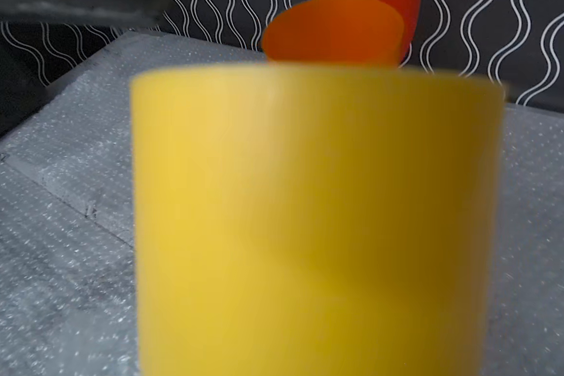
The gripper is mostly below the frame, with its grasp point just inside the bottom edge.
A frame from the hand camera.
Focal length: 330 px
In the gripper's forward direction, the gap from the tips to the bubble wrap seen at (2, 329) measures 13.2 centimetres.
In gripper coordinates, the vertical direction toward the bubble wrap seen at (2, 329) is down.
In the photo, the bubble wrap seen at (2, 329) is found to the left of the gripper.
